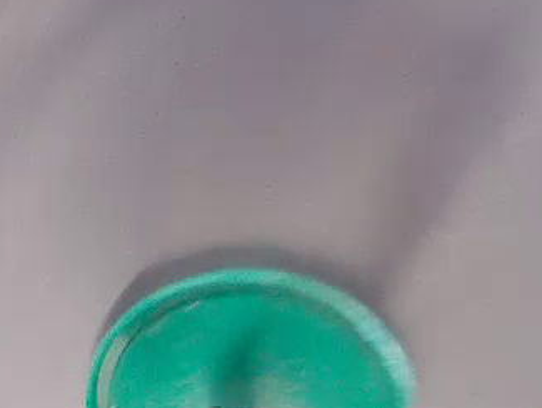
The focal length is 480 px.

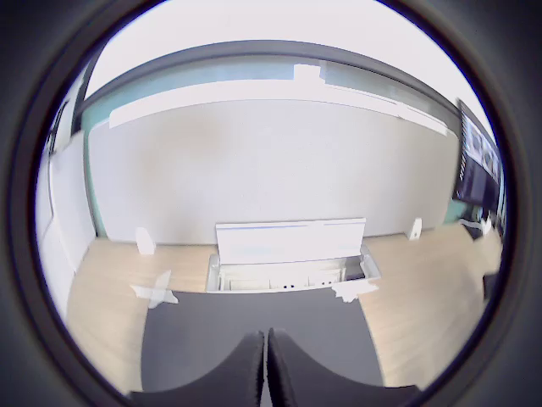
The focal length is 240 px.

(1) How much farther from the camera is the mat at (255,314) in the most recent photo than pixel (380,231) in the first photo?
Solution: 10.0 inches
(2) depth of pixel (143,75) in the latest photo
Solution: 11.7 inches
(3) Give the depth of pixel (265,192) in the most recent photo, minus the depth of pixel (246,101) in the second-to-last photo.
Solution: 13.3 inches
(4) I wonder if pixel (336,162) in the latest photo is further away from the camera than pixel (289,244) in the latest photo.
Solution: No
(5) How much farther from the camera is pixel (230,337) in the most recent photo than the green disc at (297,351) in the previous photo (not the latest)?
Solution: 8.3 inches
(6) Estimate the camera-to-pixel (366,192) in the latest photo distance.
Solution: 18.2 inches
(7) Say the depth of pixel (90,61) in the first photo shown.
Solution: 4.2 inches
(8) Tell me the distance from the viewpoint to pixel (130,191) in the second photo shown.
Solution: 16.5 inches
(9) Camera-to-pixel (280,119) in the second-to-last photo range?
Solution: 4.3 inches
